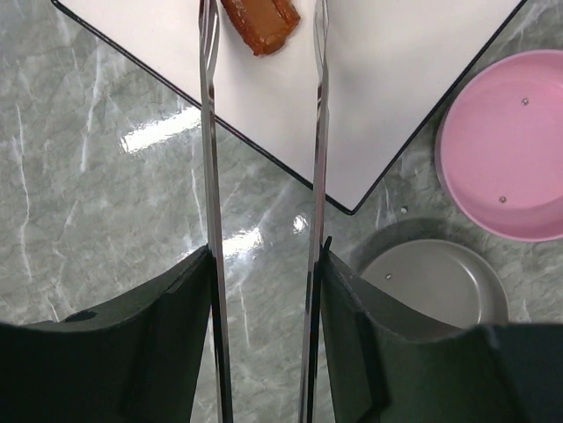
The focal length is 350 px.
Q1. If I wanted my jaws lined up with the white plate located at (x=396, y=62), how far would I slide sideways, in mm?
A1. right by 75

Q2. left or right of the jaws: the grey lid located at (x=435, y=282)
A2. right

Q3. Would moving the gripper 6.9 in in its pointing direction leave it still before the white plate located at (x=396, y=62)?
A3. No.

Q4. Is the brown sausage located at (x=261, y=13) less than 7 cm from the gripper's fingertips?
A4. No.

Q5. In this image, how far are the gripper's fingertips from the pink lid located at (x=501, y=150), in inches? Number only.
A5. 7.1

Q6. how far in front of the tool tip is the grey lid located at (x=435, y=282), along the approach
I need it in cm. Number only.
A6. 4.3

